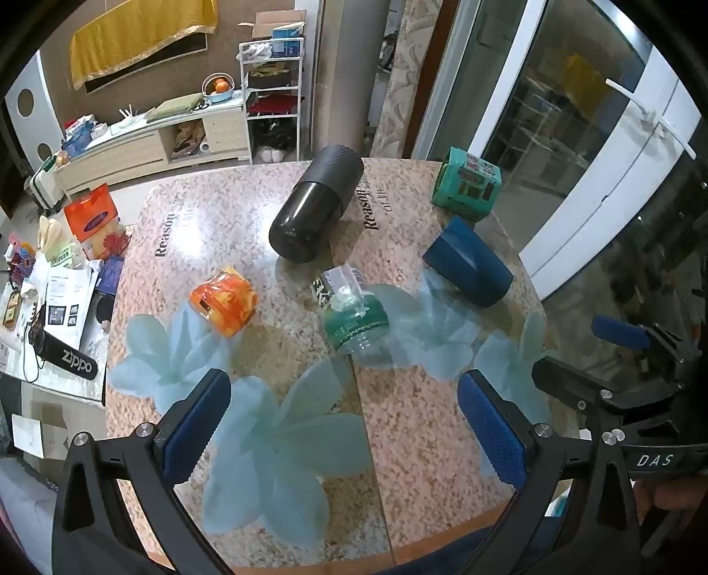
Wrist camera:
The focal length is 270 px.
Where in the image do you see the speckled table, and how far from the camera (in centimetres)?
column 421, row 442, 25.8 centimetres

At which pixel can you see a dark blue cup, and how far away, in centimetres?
column 469, row 268, 31.2 centimetres

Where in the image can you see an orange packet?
column 224, row 303

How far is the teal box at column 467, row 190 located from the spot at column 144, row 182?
205.0 centimetres.

